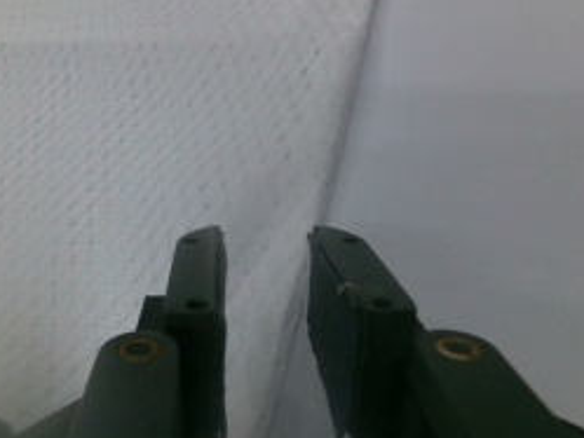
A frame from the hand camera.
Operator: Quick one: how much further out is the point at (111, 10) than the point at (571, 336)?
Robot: It's 82 millimeters farther away.
